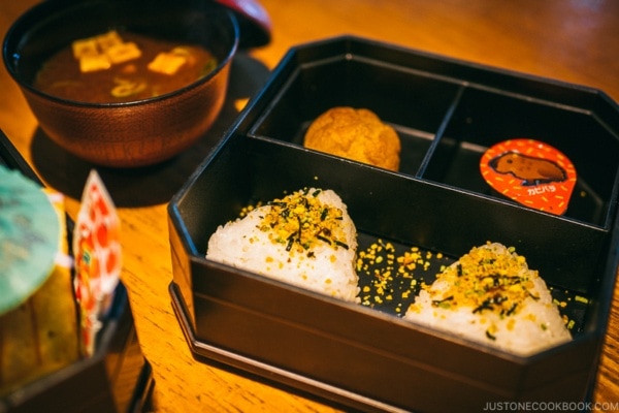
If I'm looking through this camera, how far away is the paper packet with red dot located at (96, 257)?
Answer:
Estimated at 41 cm.
